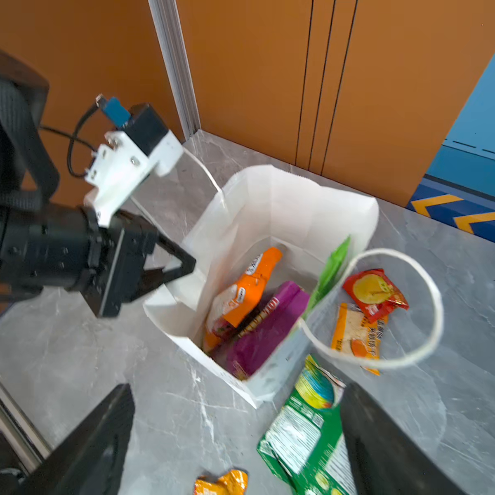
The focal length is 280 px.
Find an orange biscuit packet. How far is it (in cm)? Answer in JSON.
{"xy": [236, 301], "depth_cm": 35.6}
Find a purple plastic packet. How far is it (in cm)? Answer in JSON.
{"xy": [263, 335], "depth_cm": 36.9}
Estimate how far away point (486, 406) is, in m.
0.405
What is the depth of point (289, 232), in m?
0.398
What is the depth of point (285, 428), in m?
0.386
